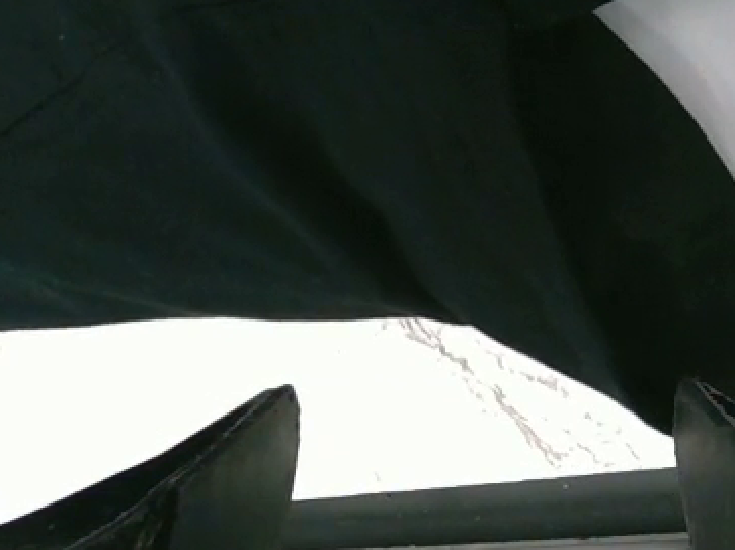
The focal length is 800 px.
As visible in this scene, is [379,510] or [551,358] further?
[379,510]

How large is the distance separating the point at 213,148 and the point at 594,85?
0.081 m

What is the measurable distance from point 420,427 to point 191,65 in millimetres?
102

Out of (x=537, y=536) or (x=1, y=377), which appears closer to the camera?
(x=537, y=536)

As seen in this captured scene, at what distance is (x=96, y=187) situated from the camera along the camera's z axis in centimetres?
19.8

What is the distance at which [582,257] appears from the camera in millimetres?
143

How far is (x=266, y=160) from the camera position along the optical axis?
167mm

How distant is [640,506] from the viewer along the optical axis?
187 millimetres

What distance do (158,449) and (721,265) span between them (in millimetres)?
186

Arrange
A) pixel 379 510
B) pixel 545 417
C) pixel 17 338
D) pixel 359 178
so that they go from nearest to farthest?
pixel 359 178
pixel 545 417
pixel 379 510
pixel 17 338

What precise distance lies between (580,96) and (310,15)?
2.10 inches

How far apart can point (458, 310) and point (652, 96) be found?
2.22 inches

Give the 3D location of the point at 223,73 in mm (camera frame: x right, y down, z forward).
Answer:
(-28, -40, 167)

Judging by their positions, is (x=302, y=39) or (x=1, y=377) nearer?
(x=302, y=39)

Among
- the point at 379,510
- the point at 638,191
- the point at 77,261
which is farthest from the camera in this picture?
the point at 379,510

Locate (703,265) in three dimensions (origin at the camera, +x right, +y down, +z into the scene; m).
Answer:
(0.064, -0.002, 0.143)

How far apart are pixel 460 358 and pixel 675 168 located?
0.073 meters

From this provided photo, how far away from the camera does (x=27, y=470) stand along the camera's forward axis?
0.302 m

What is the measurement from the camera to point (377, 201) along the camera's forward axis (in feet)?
0.534

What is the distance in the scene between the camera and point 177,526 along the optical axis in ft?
0.315

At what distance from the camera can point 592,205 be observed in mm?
144

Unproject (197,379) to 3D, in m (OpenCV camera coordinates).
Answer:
(-0.047, 0.030, 0.234)

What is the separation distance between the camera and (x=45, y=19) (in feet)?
0.609
